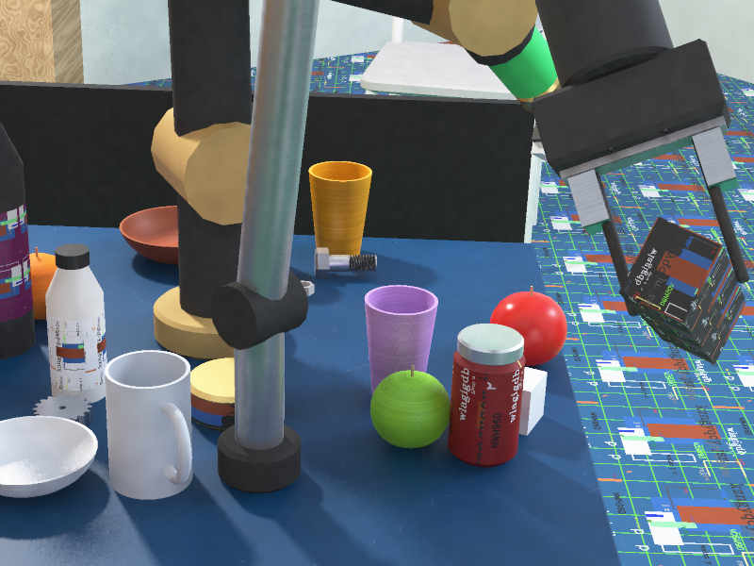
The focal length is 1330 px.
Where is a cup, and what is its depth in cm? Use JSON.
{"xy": [339, 205], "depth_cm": 152.7}
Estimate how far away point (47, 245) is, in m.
1.574
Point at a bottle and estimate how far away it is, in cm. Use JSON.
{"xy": [75, 326], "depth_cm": 119.1}
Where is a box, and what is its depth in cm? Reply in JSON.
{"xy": [685, 290], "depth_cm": 70.5}
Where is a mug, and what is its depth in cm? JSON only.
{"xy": [149, 424], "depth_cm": 105.4}
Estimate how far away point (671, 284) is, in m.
0.708
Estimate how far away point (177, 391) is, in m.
1.057
